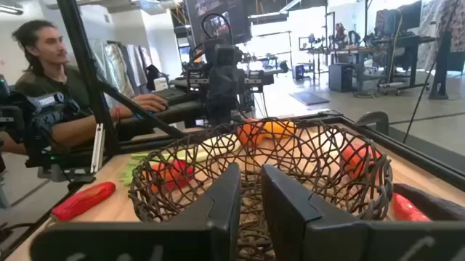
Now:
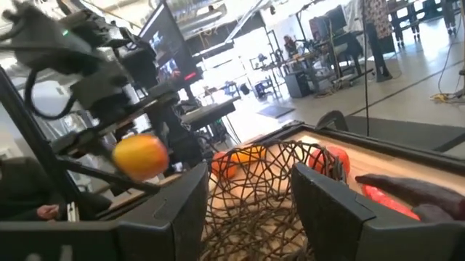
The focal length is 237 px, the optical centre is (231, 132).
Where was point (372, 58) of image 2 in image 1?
[433, 71]
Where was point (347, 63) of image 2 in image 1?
[403, 69]
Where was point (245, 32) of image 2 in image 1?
[303, 7]
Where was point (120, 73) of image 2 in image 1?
moved
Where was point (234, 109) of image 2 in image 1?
[272, 82]
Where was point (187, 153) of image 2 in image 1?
[217, 110]
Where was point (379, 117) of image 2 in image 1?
[419, 136]
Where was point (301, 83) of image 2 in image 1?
[345, 76]
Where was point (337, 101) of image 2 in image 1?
[377, 106]
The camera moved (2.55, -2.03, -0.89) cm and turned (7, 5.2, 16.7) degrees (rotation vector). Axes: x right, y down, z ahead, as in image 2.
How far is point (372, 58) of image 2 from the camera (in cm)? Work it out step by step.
Match in image 1: (433, 71)
Lens distortion: small
Corrected for the turn = (433, 71) rotated by (-7, -5.2, -16.7) degrees = (374, 57)
Disparity in x = 374 - 372 = 2 px, too small to triangulate
Estimated depth: about 421.2 cm
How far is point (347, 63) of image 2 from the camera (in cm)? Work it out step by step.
Match in image 1: (403, 69)
Lens distortion: small
Corrected for the turn = (403, 69) rotated by (-7, -5.2, -16.7) degrees = (349, 62)
Disparity in x = 349 - 347 = 2 px, too small to triangulate
Estimated depth: about 447.4 cm
